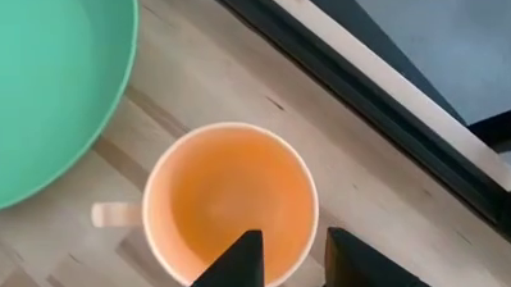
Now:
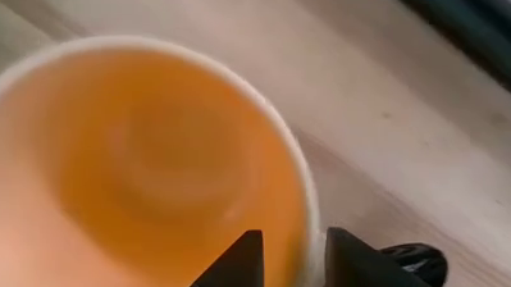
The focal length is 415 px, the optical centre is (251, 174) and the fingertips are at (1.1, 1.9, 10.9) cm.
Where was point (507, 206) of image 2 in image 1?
[436, 251]
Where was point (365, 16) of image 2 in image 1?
[343, 127]
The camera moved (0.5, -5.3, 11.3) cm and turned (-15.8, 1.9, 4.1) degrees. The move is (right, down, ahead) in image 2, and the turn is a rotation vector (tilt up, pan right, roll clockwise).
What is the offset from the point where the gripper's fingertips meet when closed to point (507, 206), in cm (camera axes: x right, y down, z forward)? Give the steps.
In image 1: (436, 251)
Lens distortion: small
Corrected for the turn = (436, 251) rotated by (15.8, -1.9, -4.1) degrees = (419, 123)
Shift in x = 419 - 507 = -88 px
Pixels from centre = 419 - 251 = 168 px
Depth = (focal length × move right - pixels from centre × move ahead) / shift = (415 × 0.5 - 168 × 11.3) / (-88) = (207.5 - 1898.4) / (-88) = -1690.9 / (-88) = 19.2 cm
Right of the camera ≈ 12.0 cm
Down from the camera ≈ 1.5 cm
Offset = (right, down, depth) - fingertips = (12.0, 1.5, 19.2) - (1.1, 1.9, 10.9) = (10.9, -0.4, 8.3) cm
Would the fingertips close on that exact spot? no
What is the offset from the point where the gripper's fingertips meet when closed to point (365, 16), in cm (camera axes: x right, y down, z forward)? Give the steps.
In image 1: (343, 127)
Lens distortion: small
Corrected for the turn = (343, 127) rotated by (15.8, -1.9, -4.1) degrees = (327, -2)
Shift in x = 327 - 365 = -38 px
Pixels from centre = 327 - 251 = 76 px
Depth = (focal length × move right - pixels from centre × move ahead) / shift = (415 × 0.5 - 76 × 11.3) / (-38) = (207.5 - 858.8) / (-38) = -651.3 / (-38) = 17.1 cm
Right of the camera = (x - centre x) × depth / focal length = (365 - 251) × 17.1 / 415 = 4.7 cm
Down from the camera = (y - centre y) × depth / focal length = (16 - 174) × 17.1 / 415 = -6.5 cm
Offset = (right, down, depth) - fingertips = (4.7, -6.5, 17.1) - (1.1, 1.9, 10.9) = (3.6, -8.4, 6.2) cm
Would the fingertips close on that exact spot? no
